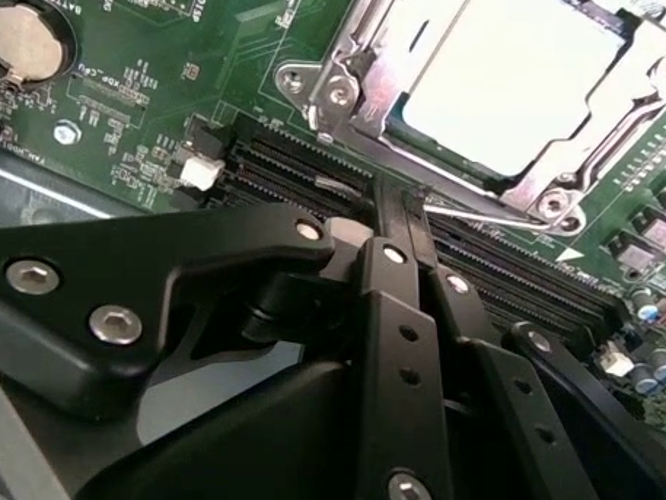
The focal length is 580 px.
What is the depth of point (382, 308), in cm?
9.5
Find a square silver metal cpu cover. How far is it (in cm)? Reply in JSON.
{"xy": [507, 83], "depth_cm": 14.5}
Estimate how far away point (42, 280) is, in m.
0.072
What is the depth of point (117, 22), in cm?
14.9
